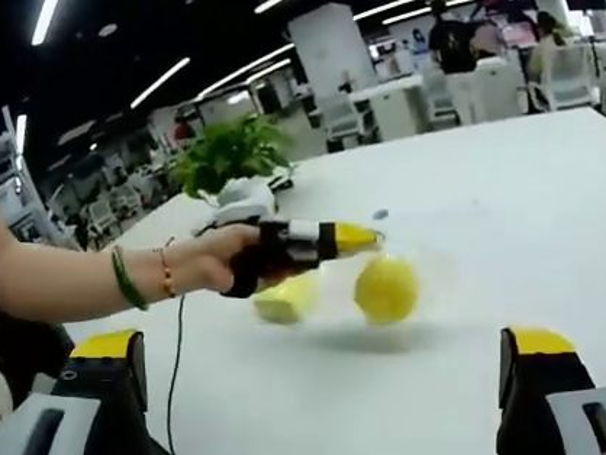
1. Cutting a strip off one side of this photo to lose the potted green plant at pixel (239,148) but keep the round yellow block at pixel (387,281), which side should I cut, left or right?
left
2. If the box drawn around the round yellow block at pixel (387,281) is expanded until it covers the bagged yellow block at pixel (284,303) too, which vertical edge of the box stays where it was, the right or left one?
right
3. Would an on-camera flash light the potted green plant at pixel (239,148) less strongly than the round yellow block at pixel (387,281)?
yes
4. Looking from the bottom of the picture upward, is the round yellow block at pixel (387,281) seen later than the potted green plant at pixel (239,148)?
no
